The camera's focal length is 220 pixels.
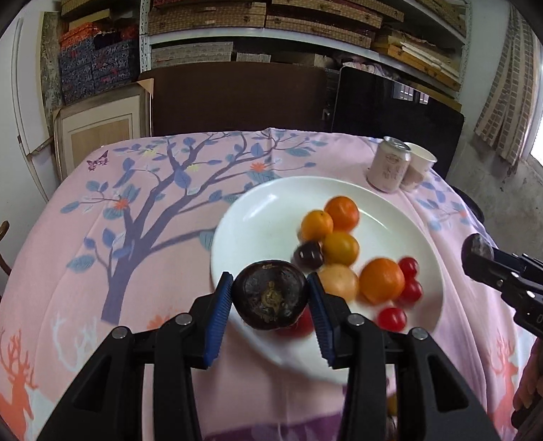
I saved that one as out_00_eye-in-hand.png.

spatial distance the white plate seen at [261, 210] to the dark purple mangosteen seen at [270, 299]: 162 millimeters
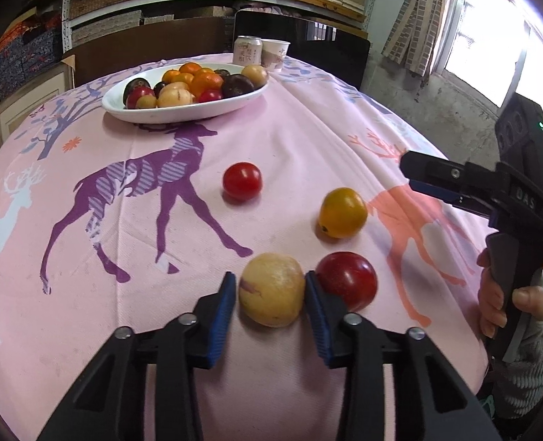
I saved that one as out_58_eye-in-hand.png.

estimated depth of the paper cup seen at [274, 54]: 409 millimeters
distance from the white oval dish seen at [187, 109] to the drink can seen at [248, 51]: 318 millimeters
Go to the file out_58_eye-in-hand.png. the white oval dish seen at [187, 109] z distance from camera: 195 millimeters
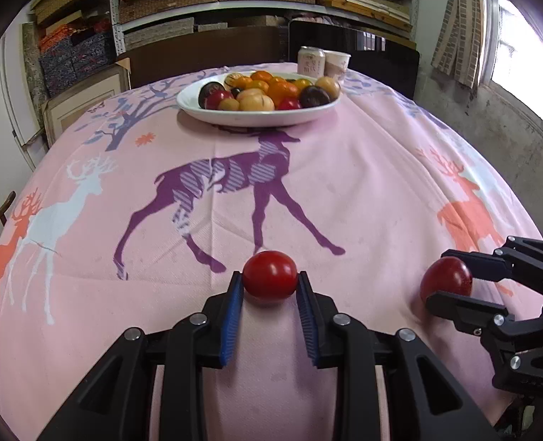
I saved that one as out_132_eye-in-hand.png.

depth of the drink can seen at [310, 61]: 400 millimeters
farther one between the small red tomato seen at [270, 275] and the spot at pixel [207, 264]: the spot at pixel [207, 264]
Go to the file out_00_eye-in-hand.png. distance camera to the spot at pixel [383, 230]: 266 millimeters
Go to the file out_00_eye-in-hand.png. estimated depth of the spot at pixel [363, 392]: 41 millimeters
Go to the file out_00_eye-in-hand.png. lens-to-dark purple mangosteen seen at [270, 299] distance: 102 millimeters
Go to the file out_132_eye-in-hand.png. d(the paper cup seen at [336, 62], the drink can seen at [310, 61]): 70 millimeters
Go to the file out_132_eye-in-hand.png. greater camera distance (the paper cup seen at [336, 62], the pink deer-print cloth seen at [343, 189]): the paper cup
